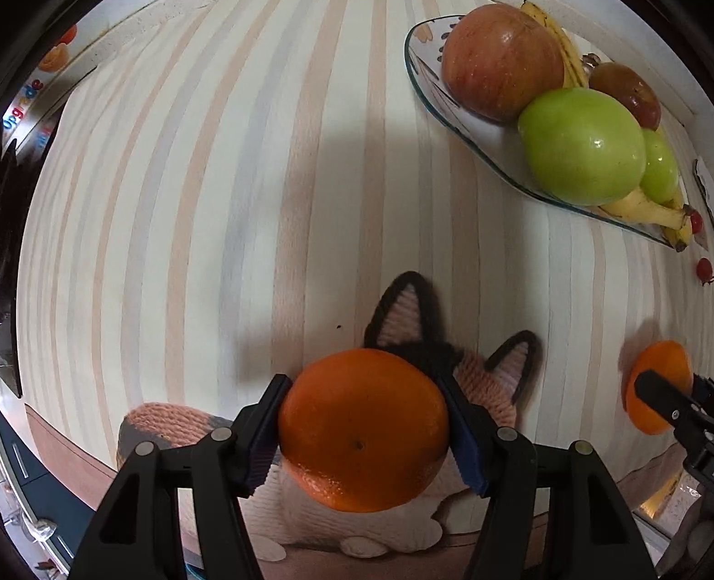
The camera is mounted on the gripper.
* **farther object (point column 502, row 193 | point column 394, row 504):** point column 502, row 193
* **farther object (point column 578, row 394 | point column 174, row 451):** point column 578, row 394
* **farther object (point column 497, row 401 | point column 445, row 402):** point column 497, row 401
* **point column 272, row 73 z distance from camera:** 137 mm
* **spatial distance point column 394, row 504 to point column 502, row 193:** 148 mm
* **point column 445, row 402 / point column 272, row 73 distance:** 207 mm
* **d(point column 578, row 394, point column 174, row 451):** 195 mm
